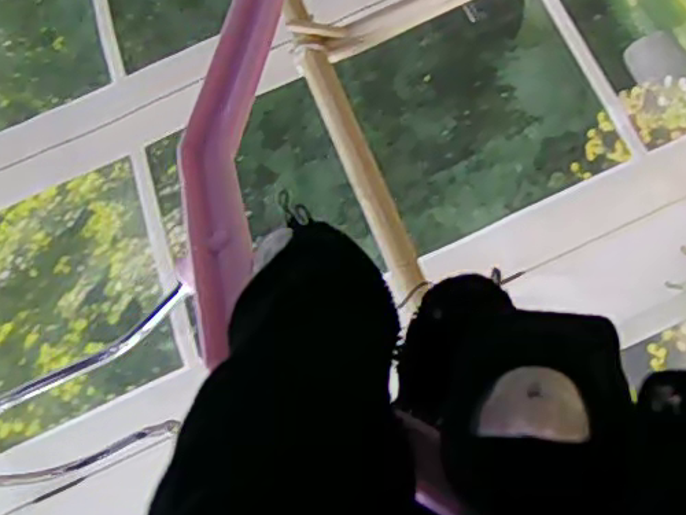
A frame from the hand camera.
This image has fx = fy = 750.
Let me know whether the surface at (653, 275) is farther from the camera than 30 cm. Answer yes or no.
yes
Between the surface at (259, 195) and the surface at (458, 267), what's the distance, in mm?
about 185 mm
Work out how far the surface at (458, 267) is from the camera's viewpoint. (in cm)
about 60.3 cm
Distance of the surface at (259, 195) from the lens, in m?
about 0.665 m
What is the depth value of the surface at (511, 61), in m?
about 0.638 m
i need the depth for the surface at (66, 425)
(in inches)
about 25.1 in
